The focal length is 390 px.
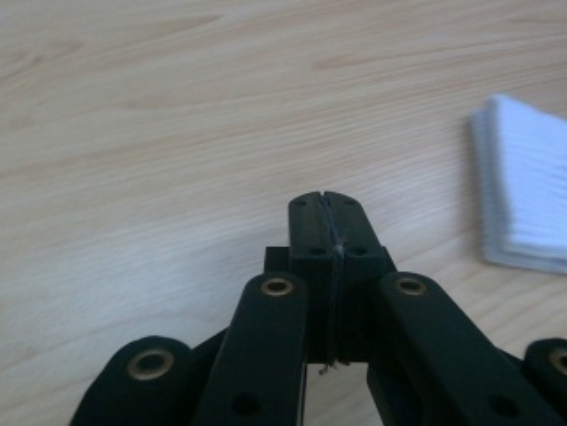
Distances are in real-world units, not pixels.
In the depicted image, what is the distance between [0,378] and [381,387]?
11.8cm

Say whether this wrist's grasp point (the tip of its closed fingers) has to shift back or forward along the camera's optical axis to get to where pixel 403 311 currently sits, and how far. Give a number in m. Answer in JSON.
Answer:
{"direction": "back", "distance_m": 0.047}

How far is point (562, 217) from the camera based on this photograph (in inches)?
5.74

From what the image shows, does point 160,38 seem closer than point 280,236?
No

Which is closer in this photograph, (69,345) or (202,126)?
(69,345)

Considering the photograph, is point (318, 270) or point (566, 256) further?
point (566, 256)

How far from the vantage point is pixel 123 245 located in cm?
14.3

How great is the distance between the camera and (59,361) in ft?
0.402

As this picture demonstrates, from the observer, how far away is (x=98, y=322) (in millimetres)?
129

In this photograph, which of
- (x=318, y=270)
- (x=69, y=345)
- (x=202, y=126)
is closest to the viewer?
(x=318, y=270)

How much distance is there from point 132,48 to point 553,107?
20.9cm

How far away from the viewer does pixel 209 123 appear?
172mm

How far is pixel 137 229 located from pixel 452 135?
0.139 m

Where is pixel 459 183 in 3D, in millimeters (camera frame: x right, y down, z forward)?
(73, -12, 157)

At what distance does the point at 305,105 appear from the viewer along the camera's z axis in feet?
0.585

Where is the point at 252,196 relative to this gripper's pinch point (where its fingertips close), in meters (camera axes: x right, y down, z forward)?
(-0.023, -0.014, 0.040)

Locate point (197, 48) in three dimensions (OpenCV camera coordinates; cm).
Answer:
(-4.4, -8.4, 19.7)

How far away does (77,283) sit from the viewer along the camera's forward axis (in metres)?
0.136

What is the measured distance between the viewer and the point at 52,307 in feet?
0.430

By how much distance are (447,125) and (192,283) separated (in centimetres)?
13.0

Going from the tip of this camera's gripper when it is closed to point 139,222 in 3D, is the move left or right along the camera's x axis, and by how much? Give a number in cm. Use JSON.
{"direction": "left", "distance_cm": 6.6}

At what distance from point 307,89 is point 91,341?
138mm

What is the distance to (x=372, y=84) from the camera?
18.6 cm

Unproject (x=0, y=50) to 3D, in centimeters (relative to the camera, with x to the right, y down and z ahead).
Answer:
(-14.4, -8.2, 19.5)

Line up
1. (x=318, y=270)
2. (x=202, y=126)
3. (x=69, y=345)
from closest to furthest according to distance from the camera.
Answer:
(x=318, y=270) < (x=69, y=345) < (x=202, y=126)

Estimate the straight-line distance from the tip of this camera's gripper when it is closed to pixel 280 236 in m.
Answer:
0.033

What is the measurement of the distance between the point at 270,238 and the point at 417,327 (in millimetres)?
87
